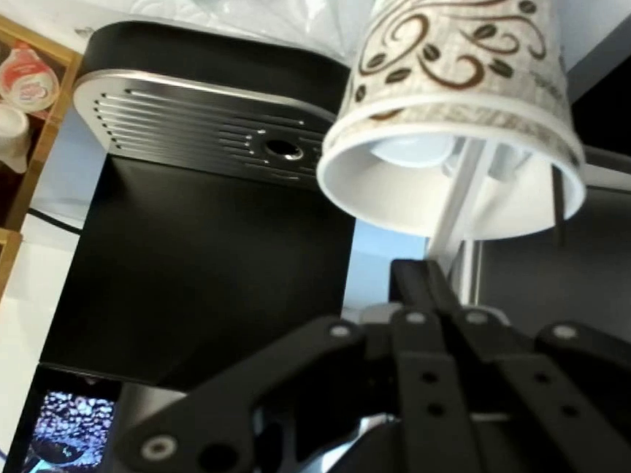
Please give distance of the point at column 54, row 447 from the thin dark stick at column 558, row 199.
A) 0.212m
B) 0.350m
B) 0.350m
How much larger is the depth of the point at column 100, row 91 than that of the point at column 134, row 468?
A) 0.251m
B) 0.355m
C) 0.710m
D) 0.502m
A) 0.251m
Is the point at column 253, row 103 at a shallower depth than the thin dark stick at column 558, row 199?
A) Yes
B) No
B) No
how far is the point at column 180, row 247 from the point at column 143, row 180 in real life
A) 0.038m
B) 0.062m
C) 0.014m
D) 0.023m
B) 0.062m
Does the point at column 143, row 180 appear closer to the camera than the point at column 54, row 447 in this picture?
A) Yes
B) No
B) No
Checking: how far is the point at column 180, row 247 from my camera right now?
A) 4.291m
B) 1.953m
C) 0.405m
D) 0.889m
C) 0.405m
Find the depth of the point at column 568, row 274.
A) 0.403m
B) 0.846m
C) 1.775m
A) 0.403m
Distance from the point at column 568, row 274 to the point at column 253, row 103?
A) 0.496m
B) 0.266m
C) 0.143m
B) 0.266m
